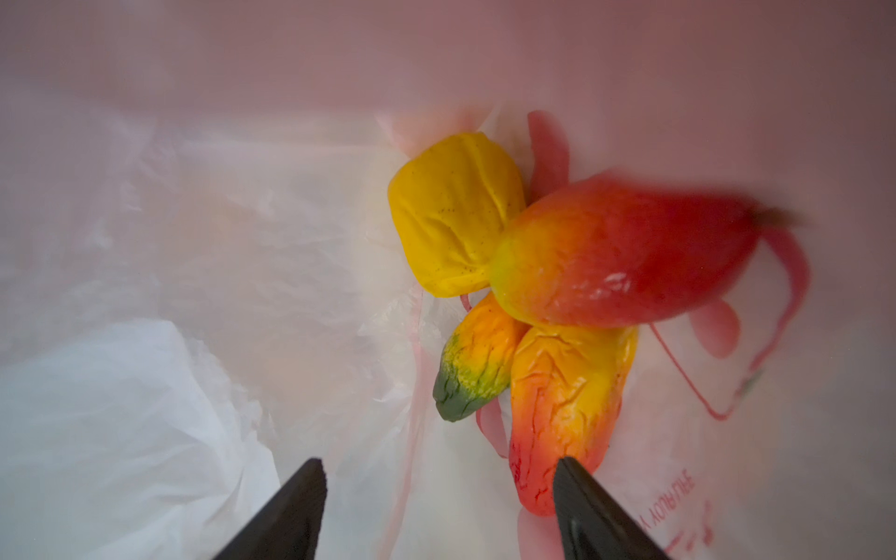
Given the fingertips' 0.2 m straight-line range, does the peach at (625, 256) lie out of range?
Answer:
nope
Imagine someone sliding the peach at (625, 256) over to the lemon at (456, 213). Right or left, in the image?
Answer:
left
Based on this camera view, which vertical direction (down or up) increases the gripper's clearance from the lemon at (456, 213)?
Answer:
down
